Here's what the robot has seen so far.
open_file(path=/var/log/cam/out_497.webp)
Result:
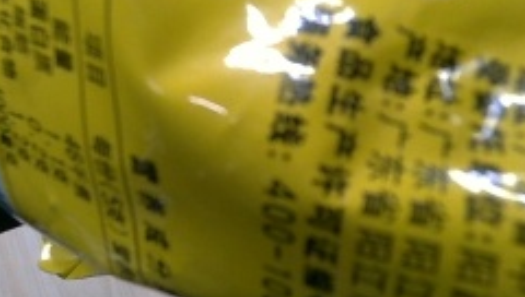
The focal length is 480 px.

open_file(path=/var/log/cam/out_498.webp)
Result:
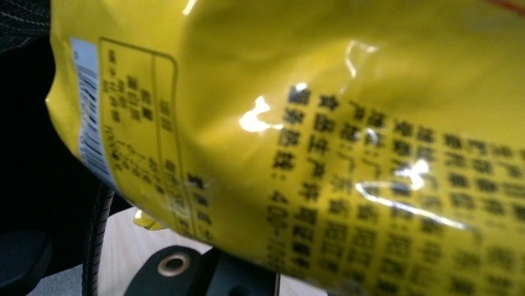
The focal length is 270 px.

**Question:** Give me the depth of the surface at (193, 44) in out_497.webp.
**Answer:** 5.3 centimeters.

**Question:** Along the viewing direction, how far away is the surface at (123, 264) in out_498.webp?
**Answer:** Somewhere near 26.7 centimeters.

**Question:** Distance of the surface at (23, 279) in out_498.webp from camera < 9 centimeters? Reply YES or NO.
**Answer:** NO

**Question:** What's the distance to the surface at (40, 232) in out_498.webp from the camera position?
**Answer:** Estimated at 27.0 centimeters.

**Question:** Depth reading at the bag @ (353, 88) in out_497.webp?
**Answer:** The camera is 5.0 centimeters from the bag @ (353, 88) in out_497.webp.

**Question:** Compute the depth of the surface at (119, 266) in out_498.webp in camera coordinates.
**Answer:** The camera is 26.4 centimeters from the surface at (119, 266) in out_498.webp.

